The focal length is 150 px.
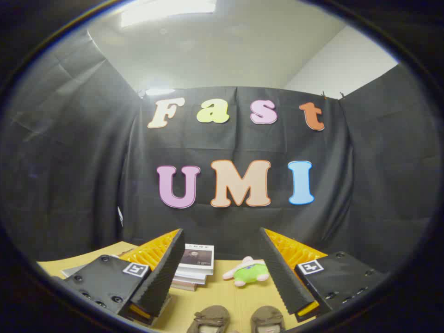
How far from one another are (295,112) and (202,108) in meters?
0.763

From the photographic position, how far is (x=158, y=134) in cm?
112.3

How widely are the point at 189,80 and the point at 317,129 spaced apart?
2.506m

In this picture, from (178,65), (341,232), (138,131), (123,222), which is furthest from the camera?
(178,65)

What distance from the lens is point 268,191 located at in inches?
36.43

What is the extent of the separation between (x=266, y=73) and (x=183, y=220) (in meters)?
2.829

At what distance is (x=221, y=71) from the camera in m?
2.178

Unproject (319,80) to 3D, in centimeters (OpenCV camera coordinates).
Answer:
(125.4, -131.4, 134.9)

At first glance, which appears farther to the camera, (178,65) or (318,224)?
(178,65)

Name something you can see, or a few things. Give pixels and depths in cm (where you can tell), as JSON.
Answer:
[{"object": "green plush toy", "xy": [249, 273], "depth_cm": 42.6}, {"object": "tabletop", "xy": [220, 296]}]

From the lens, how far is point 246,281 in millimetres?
402

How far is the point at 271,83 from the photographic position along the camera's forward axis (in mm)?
2416

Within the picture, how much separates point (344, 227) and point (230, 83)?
3020 mm

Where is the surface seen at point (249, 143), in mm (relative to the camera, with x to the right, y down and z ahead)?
(186, -186, 1027)

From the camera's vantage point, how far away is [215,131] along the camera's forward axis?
1.078m

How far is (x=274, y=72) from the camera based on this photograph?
207.7 cm

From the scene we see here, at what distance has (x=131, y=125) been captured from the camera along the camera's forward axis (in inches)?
43.56

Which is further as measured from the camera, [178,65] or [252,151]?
[178,65]
